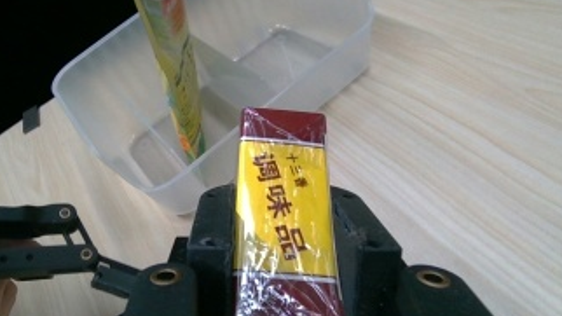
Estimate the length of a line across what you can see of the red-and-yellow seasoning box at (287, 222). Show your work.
Real size ≈ 2.1 cm
Endpoints: (236, 222), (332, 222)
Size in pixels = 332 − 236 = 96 px
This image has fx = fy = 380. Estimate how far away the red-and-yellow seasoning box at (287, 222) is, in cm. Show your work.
Depth = focal length × real size ÷ size in pixels = 380 × 2.1 ÷ 96 = 8.3 cm
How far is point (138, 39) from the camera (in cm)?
33.1
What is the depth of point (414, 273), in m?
0.07
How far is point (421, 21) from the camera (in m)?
0.34
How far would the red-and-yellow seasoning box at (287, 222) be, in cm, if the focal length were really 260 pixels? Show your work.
Depth = focal length × real size ÷ size in pixels = 260 × 2.1 ÷ 96 = 5.7 cm
